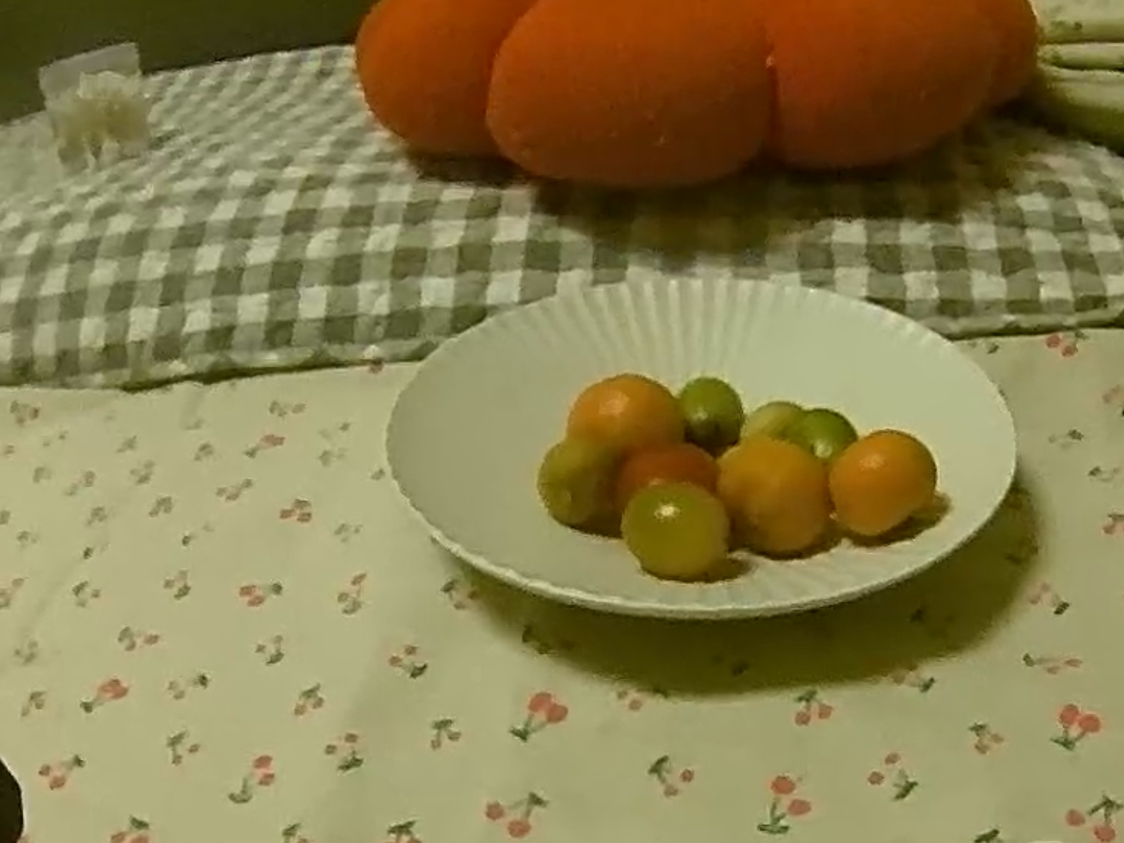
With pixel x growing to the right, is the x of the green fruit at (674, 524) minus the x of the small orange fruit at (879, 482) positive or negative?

Negative.

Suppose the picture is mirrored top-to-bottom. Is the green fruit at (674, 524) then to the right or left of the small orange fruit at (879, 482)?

Left.

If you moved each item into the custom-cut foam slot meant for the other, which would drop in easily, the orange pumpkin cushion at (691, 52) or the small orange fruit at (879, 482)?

The small orange fruit.

